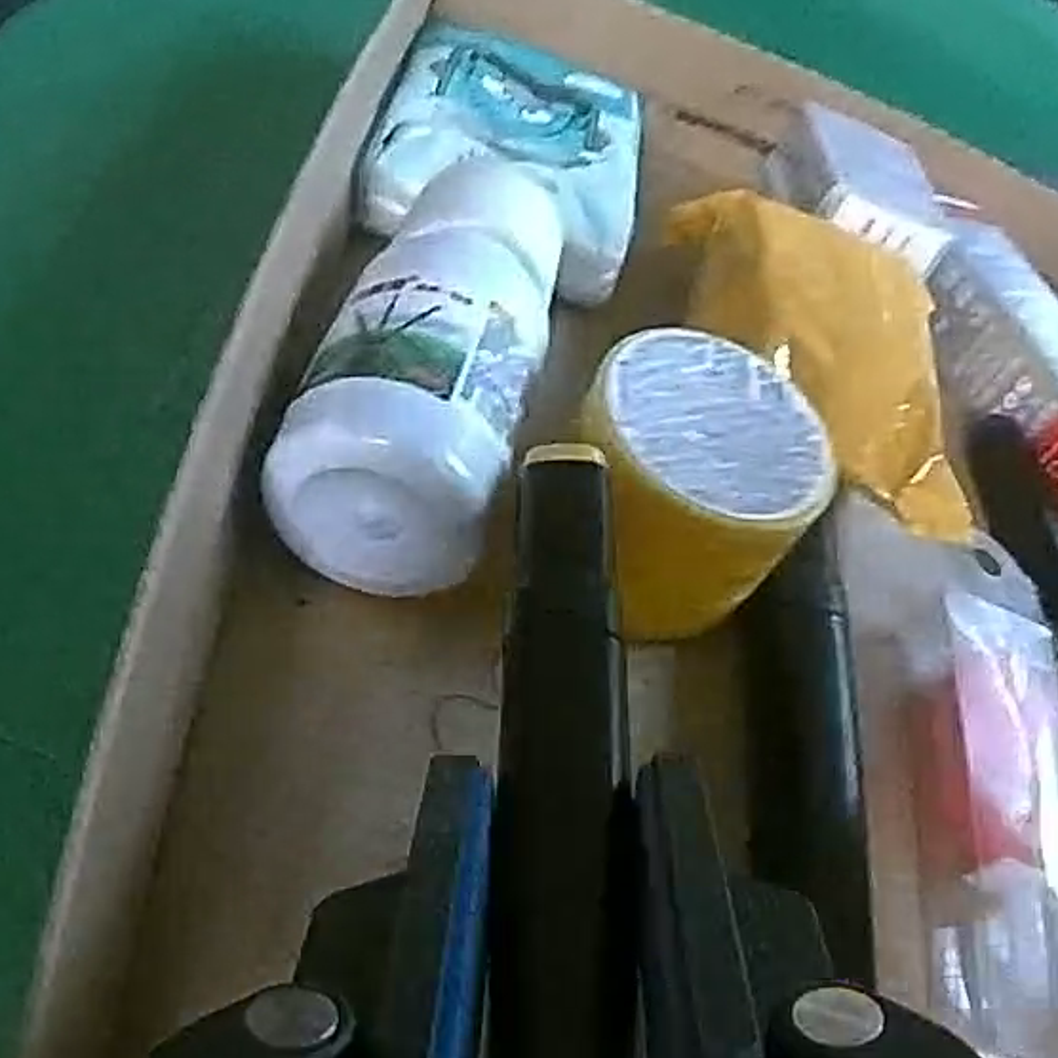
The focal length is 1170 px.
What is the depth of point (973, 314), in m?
0.254
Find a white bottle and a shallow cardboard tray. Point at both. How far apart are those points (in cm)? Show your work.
White bottle: at (391, 453), depth ~ 14.5 cm
Shallow cardboard tray: at (274, 720), depth ~ 14.9 cm
Offset across the image ~ 3.8 cm
Depth offset = 14.9 - 14.5 = 0.4 cm
Distance = sqrt(offset across the image**2 + depth offset**2) = sqrt(3.8**2 + 0.4**2) = 3.8 cm
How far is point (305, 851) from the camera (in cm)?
13.9
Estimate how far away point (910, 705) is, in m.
0.189
